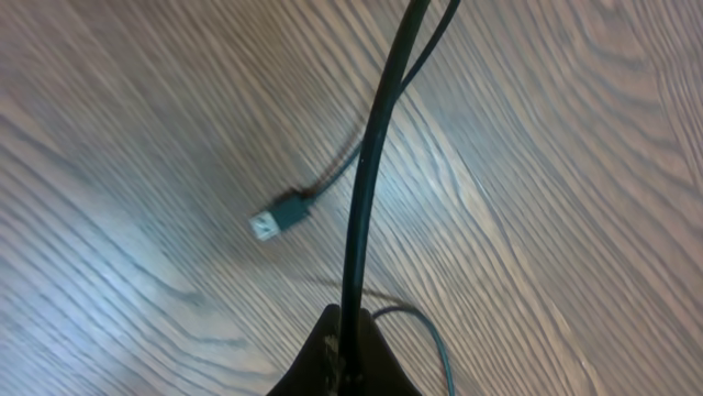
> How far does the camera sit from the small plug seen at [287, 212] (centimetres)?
19.1 centimetres
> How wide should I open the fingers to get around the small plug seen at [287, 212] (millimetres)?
15 millimetres
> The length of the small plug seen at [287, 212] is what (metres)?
0.034 metres
